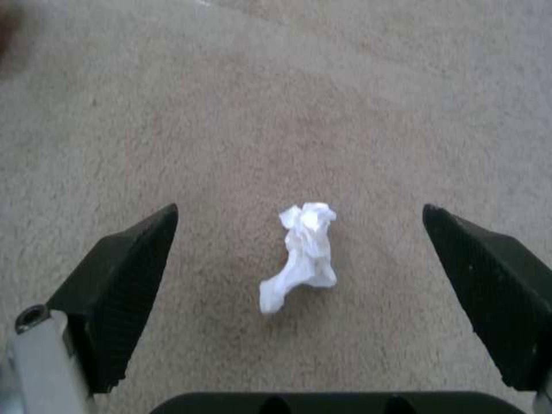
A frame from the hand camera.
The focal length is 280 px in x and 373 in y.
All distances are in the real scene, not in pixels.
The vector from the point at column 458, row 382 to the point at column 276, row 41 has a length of 10.2 inches.
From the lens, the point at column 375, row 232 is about 8.3 inches away.
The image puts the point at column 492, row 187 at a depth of 9.5 inches.
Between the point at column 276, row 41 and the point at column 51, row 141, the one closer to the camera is the point at column 51, row 141.
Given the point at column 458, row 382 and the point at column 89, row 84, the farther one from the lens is the point at column 89, row 84.
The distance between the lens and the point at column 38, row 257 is 6.8 inches.
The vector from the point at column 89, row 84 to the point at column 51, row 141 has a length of 1.9 inches.
